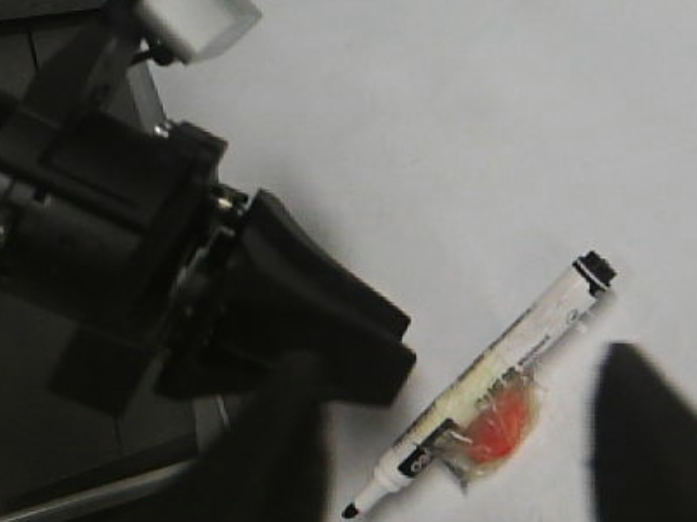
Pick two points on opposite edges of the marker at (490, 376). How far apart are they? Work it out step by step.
Physical size ≈ 14.0 cm
Edge pixels: (347, 518), (606, 262)
Size in pixels = sqrt((606 - 347)^2 + (518 - 262)^2) = 364 px
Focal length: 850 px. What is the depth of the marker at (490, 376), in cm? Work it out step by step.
Depth = focal length * physical size / size in pixels = 850 * 14.0 / 364 = 32.7 cm
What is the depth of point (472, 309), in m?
0.35
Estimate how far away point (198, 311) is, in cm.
24.9
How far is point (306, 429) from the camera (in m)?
0.09
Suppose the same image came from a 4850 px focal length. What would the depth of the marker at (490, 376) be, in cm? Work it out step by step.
Depth = focal length * physical size / size in pixels = 4850 * 14.0 / 364 = 186.5 cm
